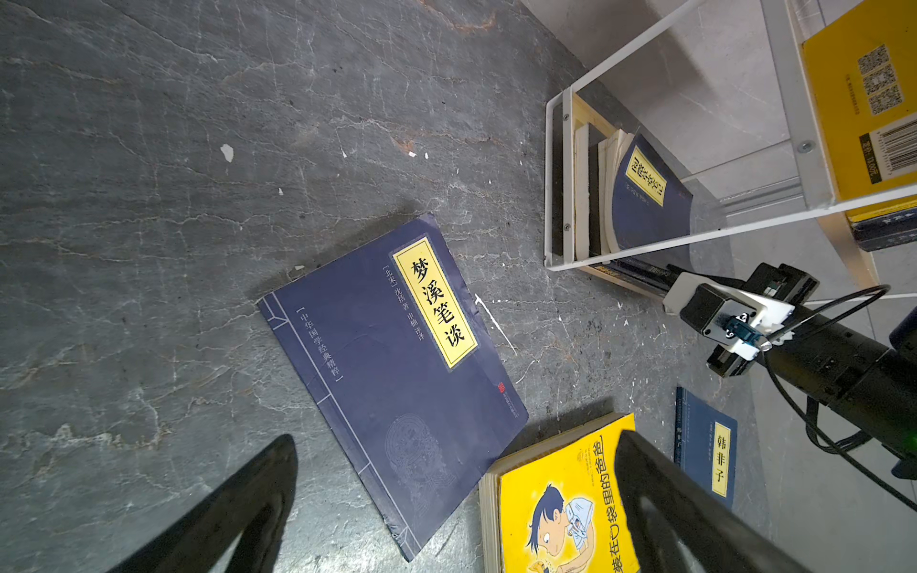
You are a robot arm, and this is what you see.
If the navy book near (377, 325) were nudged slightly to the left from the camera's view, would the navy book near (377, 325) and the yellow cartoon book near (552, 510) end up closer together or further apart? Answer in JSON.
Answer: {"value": "further apart"}
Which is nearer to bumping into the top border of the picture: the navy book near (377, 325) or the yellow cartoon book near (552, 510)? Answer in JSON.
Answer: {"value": "the navy book"}
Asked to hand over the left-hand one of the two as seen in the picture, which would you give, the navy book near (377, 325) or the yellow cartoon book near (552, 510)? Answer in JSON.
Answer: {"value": "the navy book"}
